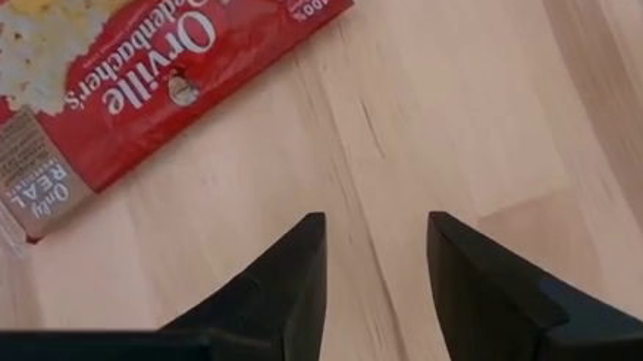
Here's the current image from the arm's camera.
Operator: From the wrist camera view, is the popcorn bag at (78, 50) on the gripper's left side? Yes or no?
Robot: Yes.
Operator: With 5 cm more along my pointing direction, would I still be short of the popcorn bag at (78, 50)? Yes or no?
Robot: Yes.
Operator: Which way, up or down in its own camera frame, should the end effector shift to point directly at the popcorn bag at (78, 50)? Reply in plain English.
Robot: The answer is up.
